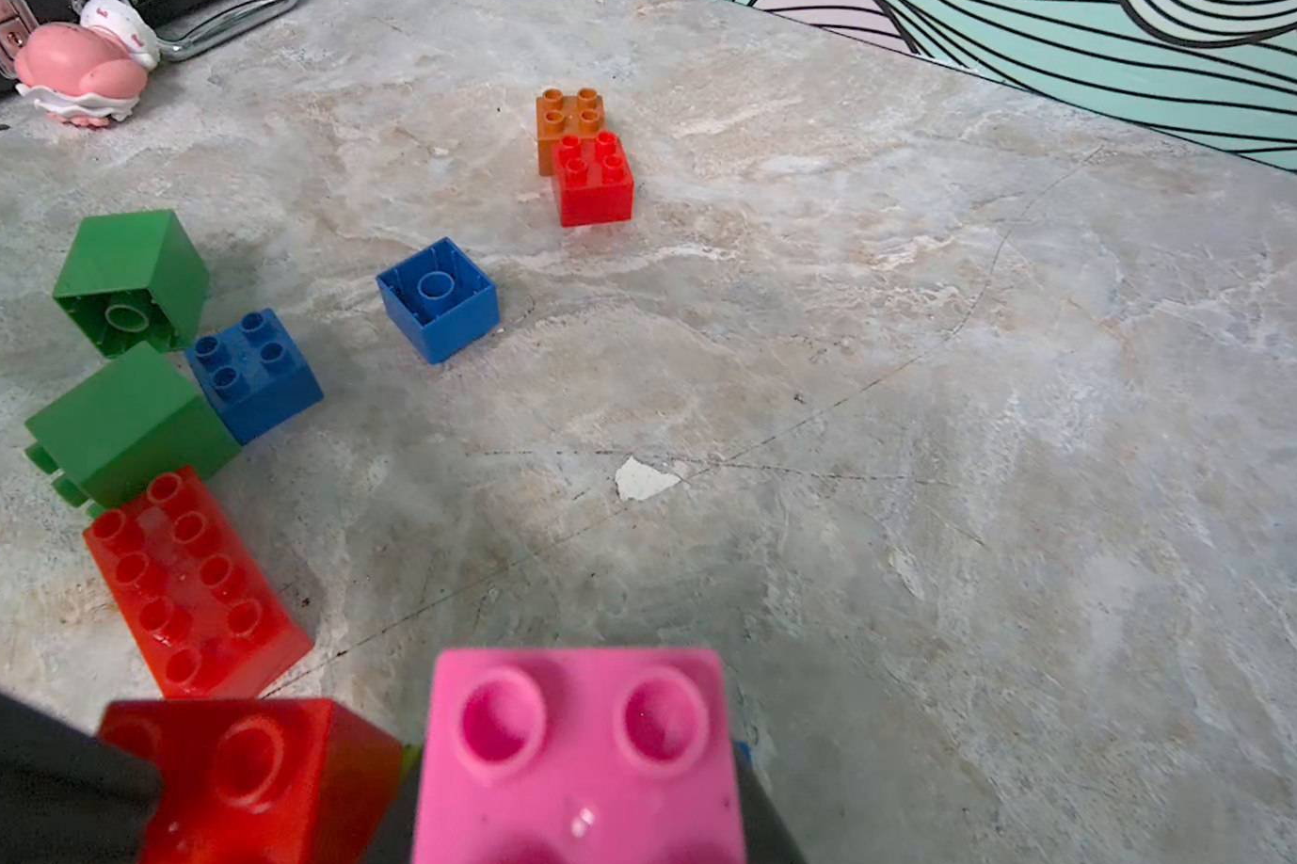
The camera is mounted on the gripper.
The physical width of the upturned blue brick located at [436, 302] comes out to 1.4 inches.
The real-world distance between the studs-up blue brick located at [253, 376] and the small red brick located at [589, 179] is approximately 6.0 inches.
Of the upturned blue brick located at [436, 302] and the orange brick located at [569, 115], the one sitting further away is the orange brick.
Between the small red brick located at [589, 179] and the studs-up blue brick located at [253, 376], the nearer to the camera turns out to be the studs-up blue brick.
